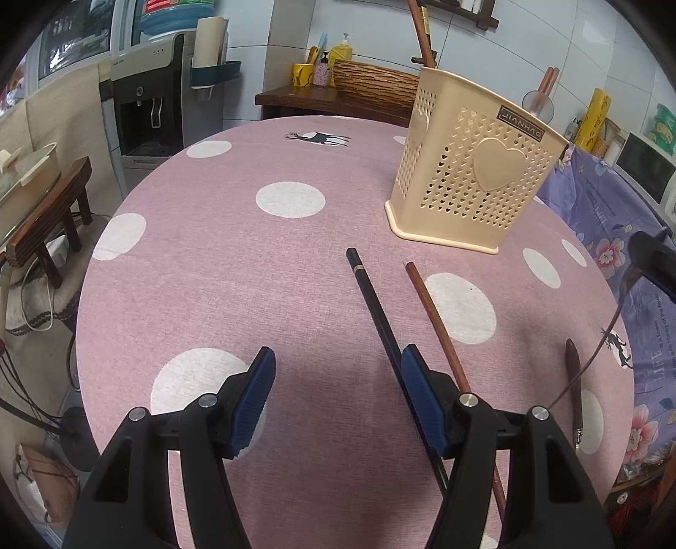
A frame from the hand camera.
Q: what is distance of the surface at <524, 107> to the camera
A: 30.3 inches
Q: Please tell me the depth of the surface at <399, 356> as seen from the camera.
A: 6.1 inches
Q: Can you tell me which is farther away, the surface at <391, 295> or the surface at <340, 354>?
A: The surface at <391, 295>
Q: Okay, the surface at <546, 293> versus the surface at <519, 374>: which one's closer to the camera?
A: The surface at <519, 374>
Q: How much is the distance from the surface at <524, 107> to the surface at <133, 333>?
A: 58.5 inches
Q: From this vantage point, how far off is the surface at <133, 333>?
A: 5.1 inches
